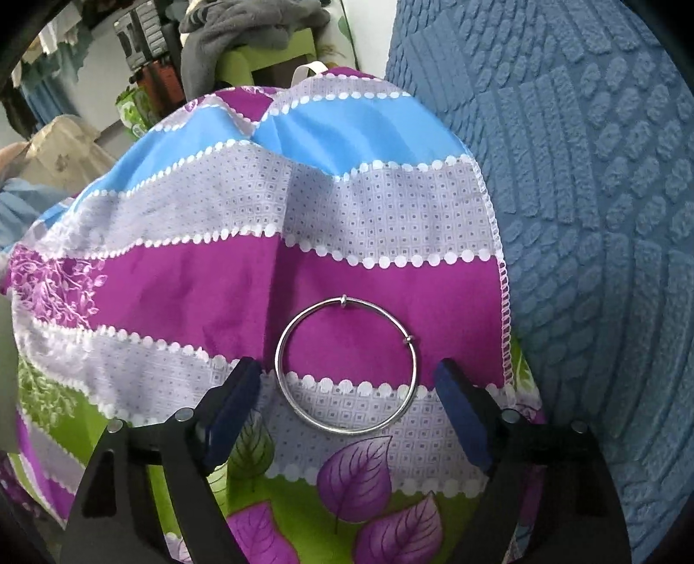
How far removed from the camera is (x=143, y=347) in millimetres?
115

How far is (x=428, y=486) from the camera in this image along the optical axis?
7.9 centimetres

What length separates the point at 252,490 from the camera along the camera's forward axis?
0.083 meters

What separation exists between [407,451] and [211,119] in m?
0.232

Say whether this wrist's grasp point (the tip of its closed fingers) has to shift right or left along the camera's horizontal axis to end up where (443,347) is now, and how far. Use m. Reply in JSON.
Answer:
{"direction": "right", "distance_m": 0.044}

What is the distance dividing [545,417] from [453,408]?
4.4cm

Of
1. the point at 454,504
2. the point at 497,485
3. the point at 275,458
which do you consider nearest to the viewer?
the point at 497,485

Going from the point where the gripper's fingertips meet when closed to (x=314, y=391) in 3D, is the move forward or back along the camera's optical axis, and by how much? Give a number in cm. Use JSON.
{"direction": "back", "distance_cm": 2.4}

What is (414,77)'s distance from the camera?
0.443 feet

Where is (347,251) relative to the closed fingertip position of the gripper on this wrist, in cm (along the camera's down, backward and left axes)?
(-5.6, -0.9, 0.0)

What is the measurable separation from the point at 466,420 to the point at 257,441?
0.082 m

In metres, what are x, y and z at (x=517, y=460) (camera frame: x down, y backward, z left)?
(0.045, -0.048, -0.046)

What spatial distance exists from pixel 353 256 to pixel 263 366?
0.233 feet

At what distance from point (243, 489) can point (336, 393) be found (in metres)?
0.061

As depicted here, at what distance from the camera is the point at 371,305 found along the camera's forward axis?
0.124 metres

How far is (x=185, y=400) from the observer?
11.0 cm

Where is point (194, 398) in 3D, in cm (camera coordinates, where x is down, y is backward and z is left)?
(5.4, -11.0, 7.5)

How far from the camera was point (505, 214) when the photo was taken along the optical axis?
0.355ft

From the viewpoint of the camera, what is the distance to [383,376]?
0.362ft

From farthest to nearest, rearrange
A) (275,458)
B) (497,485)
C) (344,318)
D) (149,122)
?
(149,122) → (344,318) → (275,458) → (497,485)

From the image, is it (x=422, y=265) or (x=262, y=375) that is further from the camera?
(x=422, y=265)

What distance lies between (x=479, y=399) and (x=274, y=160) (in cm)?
14.9

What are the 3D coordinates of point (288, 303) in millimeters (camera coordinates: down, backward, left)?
(6, -118, 25)

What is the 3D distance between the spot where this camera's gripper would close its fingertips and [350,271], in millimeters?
46

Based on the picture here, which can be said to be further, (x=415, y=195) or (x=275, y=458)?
(x=415, y=195)

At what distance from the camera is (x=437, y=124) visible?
131mm

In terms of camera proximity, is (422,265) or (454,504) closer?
(454,504)
